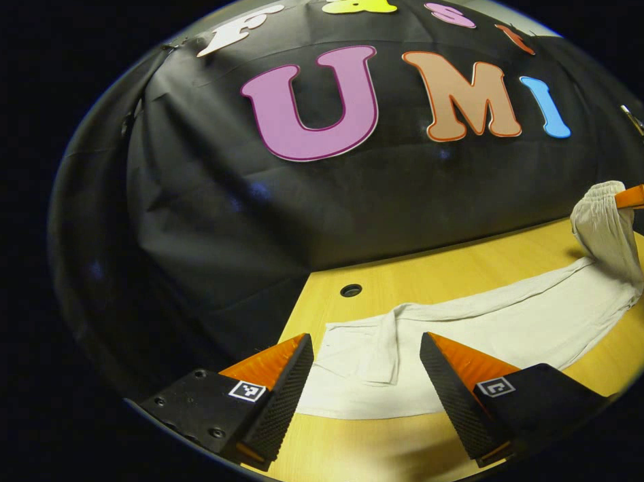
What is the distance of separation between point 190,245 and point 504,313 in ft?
2.337

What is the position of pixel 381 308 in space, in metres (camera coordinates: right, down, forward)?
(0.109, 0.148, 0.386)

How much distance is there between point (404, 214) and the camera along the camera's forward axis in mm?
488

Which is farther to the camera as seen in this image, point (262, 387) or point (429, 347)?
point (429, 347)

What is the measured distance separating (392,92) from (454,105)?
0.499ft

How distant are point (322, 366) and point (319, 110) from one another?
0.540m

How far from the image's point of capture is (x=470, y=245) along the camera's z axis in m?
0.498

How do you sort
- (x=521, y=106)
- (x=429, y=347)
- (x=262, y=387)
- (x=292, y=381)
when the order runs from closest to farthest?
1. (x=262, y=387)
2. (x=292, y=381)
3. (x=429, y=347)
4. (x=521, y=106)

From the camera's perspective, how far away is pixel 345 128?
402mm

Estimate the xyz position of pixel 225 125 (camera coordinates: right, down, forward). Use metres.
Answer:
(-0.243, -0.298, 0.408)

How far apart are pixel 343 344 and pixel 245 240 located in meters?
0.372

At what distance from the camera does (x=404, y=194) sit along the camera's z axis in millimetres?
463

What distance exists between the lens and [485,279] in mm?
342

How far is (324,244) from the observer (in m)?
0.554

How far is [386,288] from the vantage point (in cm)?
45.0

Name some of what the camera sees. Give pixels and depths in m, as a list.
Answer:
- cuffs [356,365]: 0.264 m
- trousers [510,321]: 0.213 m

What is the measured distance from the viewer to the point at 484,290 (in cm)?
31.3
